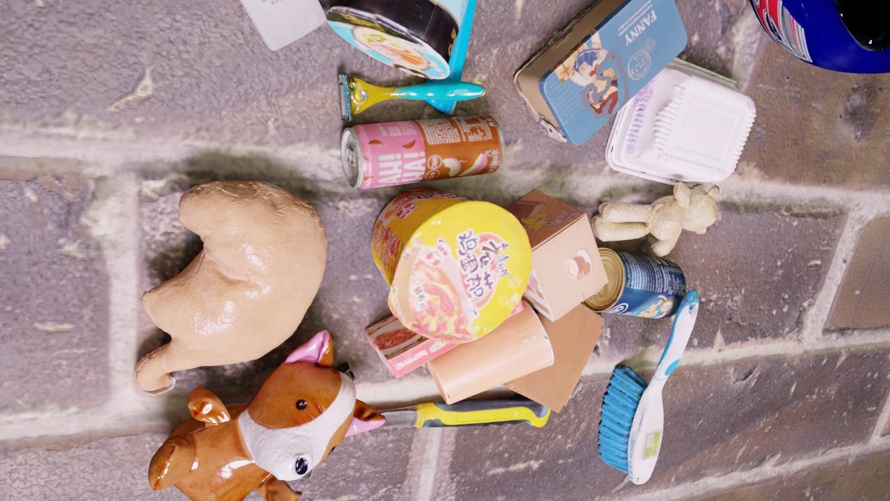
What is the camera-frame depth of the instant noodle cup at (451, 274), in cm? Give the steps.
Edges: (373, 258), (532, 258)
Real size across the view: about 15.3 cm
Apparent size = 532 - 373 = 159 px
Focal length: about 640 px
Depth = focal length * real size / apparent size = 640 * 15.3 / 159 = 61.6 cm
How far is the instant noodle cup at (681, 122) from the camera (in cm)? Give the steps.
Edges: (617, 113), (739, 158)
Real size across the view: about 14.9 cm
Apparent size = sqrt((739 - 617)^2 + (158 - 113)^2) = 130 px
Depth = focal length * real size / apparent size = 640 * 14.9 / 130 = 73.4 cm
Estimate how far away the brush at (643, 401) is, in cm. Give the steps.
Edges: (691, 290), (638, 485)
Real size across the view: about 25.9 cm
Apparent size = sqrt((691 - 638)^2 + (485 - 290)^2) = 202 px
Depth = focal length * real size / apparent size = 640 * 25.9 / 202 = 82.1 cm
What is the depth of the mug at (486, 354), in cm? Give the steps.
Edges: (437, 385), (546, 331)
Real size across the view: about 13.1 cm
Apparent size = sqrt((546 - 437)^2 + (385 - 331)^2) = 122 px
Depth = focal length * real size / apparent size = 640 * 13.1 / 122 = 68.7 cm
